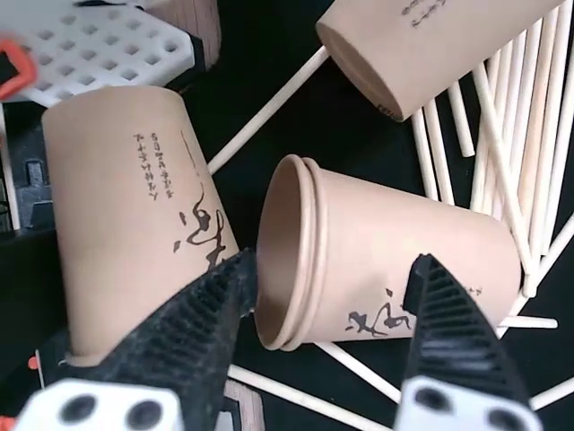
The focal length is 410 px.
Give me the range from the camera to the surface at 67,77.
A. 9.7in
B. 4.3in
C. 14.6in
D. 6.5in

D. 6.5in

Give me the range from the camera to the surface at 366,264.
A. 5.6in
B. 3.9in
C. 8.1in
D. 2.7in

A. 5.6in

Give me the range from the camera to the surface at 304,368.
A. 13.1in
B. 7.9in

B. 7.9in

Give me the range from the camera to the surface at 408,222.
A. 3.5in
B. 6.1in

B. 6.1in

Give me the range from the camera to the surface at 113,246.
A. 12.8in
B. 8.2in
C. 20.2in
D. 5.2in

D. 5.2in

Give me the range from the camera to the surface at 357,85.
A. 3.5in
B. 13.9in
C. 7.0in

C. 7.0in

